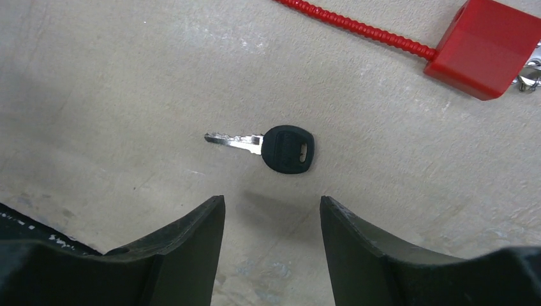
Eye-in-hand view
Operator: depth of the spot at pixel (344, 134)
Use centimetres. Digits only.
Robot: 14.8
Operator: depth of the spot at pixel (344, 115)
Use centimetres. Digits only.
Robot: 14.6
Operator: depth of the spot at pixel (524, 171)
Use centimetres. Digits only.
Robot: 13.7
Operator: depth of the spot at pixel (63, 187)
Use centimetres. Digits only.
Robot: 19.1
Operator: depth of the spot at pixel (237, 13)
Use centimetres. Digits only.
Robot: 14.4
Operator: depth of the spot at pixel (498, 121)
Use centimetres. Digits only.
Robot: 13.4
